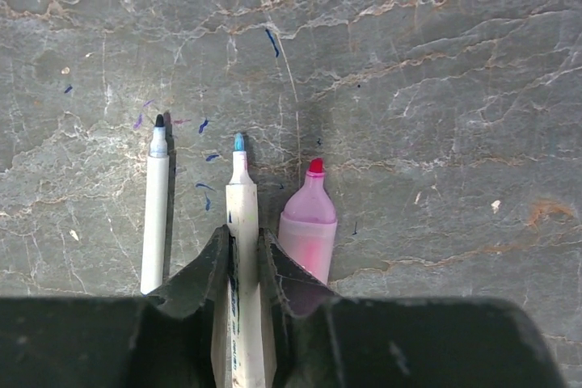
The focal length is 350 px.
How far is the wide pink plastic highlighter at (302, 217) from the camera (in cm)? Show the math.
Actual size ~ 2.4 cm
Endpoints: (280, 214), (337, 223)
Size in the image = sqrt((337 - 280)**2 + (223 - 214)**2) = 58 px
Distance from the camera = focal length * actual size / size in the image = 350 * 2.4 / 58 = 14.5 cm
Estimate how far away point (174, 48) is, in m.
0.137
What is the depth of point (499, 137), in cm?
13.8
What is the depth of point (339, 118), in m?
0.140
